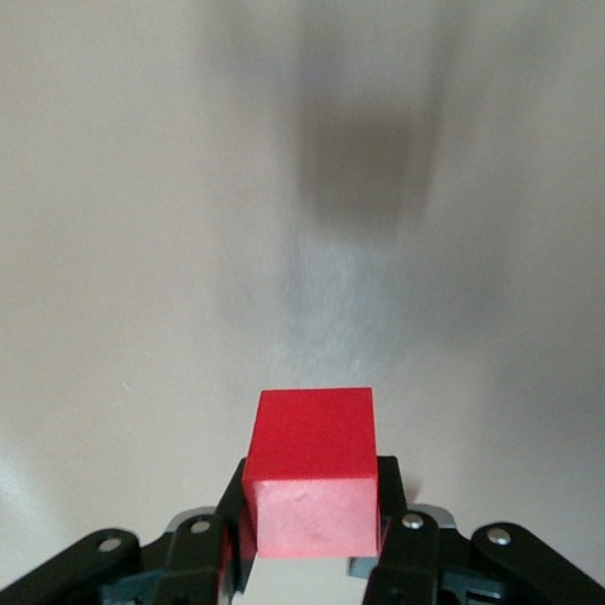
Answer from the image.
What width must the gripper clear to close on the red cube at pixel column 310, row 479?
3.5 cm
